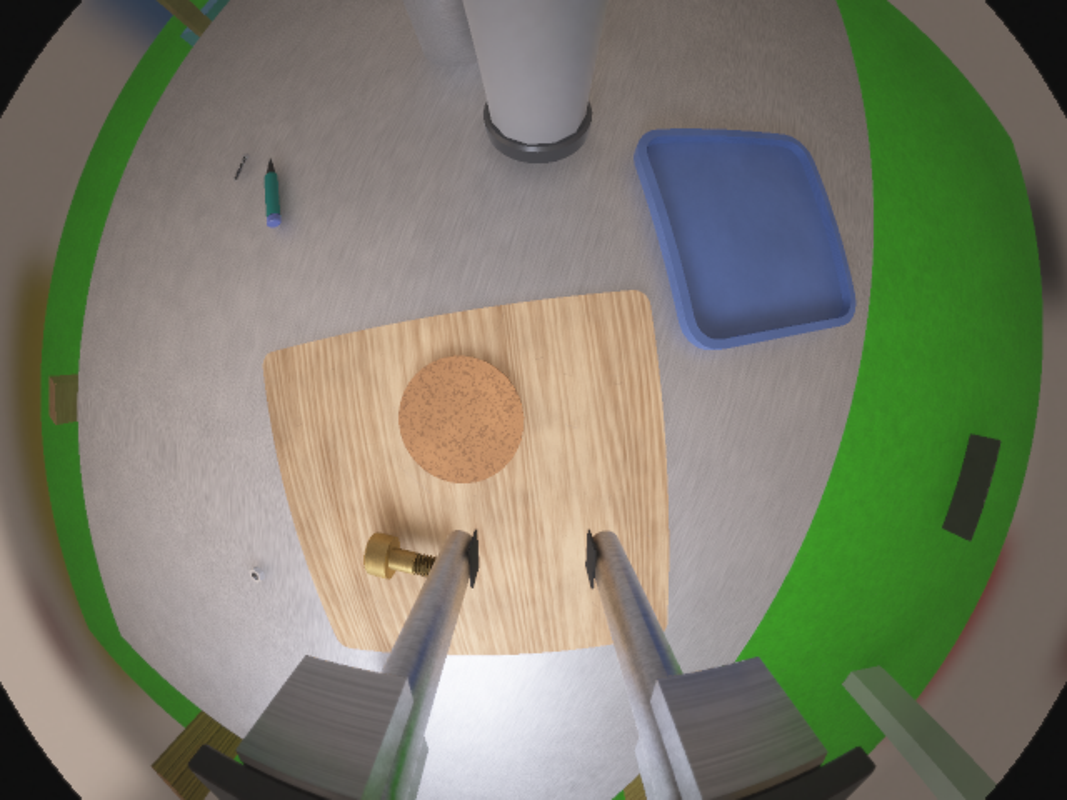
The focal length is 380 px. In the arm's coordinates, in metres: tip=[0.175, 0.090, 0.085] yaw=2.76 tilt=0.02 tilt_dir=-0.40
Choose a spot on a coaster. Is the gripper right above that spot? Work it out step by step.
Coaster: pixel (460, 419)
Going straight down, the gripper lands at: (537, 448)
Error right in the image ≈ -0.058 m
Error up in the image ≈ 0.022 m
Image right, in the arm's axes = (cos(yaw), sin(yaw)) = (cos(2.76), sin(2.76)) = (-0.928, 0.372)
Image up, in the arm's axes = (-sin(yaw), cos(yaw)) = (-0.372, -0.928)
Move = error right × image right + error up × image up = -0.058 × (-0.928, 0.372) + 0.022 × (-0.372, -0.928) = (0.046, -0.042) m
Goal = tip + move = (0.175, 0.090) + (0.046, -0.042) = (0.221, 0.048) m
Length of the move = √(0.046² + (-0.042)²) = 0.062 m
Lined up (within 0.02 m)? 0.062 ≥ 0.02, so no
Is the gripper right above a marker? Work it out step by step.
Marker: pixel (272, 197)
Going straight down, the gripper lands at: (537, 448)
Error right in the image ≈ -0.252 m
Error up in the image ≈ 0.230 m
Image right, in the arm's axes = (cos(yaw), sin(yaw)) = (cos(2.76), sin(2.76)) = (-0.928, 0.372)
Image up, in the arm's axes = (-sin(yaw), cos(yaw)) = (-0.372, -0.928)
Move = error right × image right + error up × image up = -0.252 × (-0.928, 0.372) + 0.230 × (-0.372, -0.928) = (0.148, -0.307) m
Goal = tip + move = (0.175, 0.090) + (0.148, -0.307) = (0.323, -0.217) m
Length of the move = √(0.148² + (-0.307)²) = 0.341 m
Lined up (within 0.02 m)? 0.341 ≥ 0.02, so no
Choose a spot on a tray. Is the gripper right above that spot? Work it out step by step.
Tray: pixel (744, 235)
Going straight down, the gripper lands at: (537, 448)
Error right in the image ≈ 0.177 m
Error up in the image ≈ 0.179 m
Image right, in the arm's axes = (cos(yaw), sin(yaw)) = (cos(2.76), sin(2.76)) = (-0.928, 0.372)
Image up, in the arm's axes = (-sin(yaw), cos(yaw)) = (-0.372, -0.928)
Move = error right × image right + error up × image up = 0.177 × (-0.928, 0.372) + 0.179 × (-0.372, -0.928) = (-0.231, -0.100) m
Goal = tip + move = (0.175, 0.090) + (-0.231, -0.100) = (-0.056, -0.010) m
Length of the move = √((-0.231)² + (-0.100)²) = 0.252 m
Lined up (within 0.02 m)? 0.252 ≥ 0.02, so no
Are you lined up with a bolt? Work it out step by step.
Bolt: pixel (392, 557)
Going straight down, the gripper lands at: (537, 448)
Error right in the image ≈ -0.116 m
Error up in the image ≈ -0.089 m
Image right, in the arm's axes = (cos(yaw), sin(yaw)) = (cos(2.76), sin(2.76)) = (-0.928, 0.372)
Image up, in the arm's axes = (-sin(yaw), cos(yaw)) = (-0.372, -0.928)
Move = error right × image right + error up × image up = -0.116 × (-0.928, 0.372) + (-0.089) × (-0.372, -0.928) = (0.141, 0.039) m
Goal = tip + move = (0.175, 0.090) + (0.141, 0.039) = (0.316, 0.129) m
Length of the move = √(0.141² + 0.039²) = 0.146 m
Lined up (within 0.02 m)? 0.146 ≥ 0.02, so no
